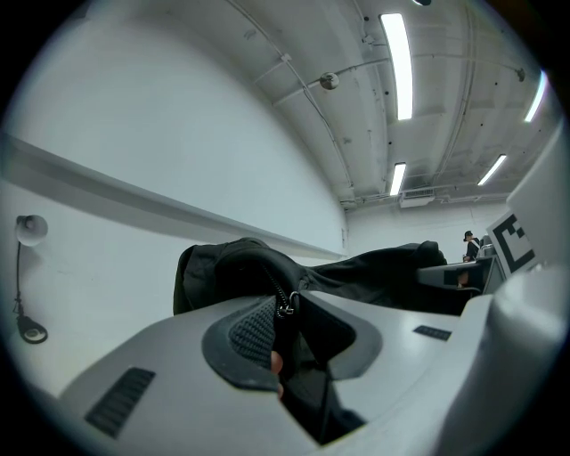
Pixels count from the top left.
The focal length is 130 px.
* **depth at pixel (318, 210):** 7 ft.
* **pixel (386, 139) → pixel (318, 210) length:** 6 ft.
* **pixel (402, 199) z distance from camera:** 10 ft.
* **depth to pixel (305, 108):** 4 ft.
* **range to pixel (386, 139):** 6 ft.
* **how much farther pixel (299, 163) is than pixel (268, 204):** 2 ft.
